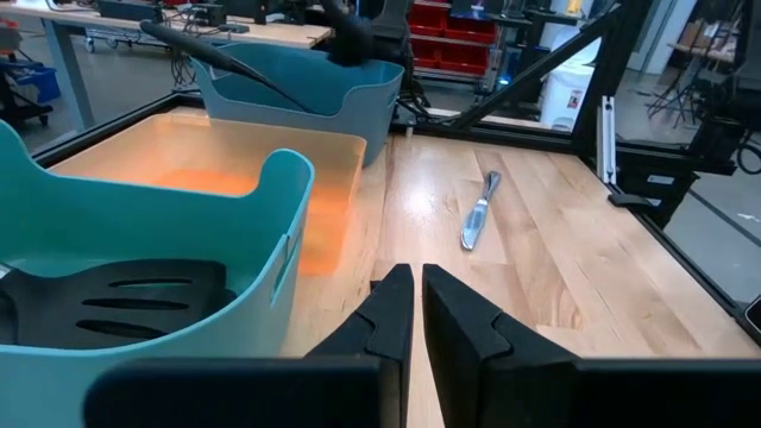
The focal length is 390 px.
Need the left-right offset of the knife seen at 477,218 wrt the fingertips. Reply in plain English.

Looks like 9.6 cm right.

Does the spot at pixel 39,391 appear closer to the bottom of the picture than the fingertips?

Yes.

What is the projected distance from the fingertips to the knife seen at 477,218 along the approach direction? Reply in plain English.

Still 31.8 cm.

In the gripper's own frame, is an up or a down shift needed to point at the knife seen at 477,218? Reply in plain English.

Move the gripper down.

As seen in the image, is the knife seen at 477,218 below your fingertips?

No.

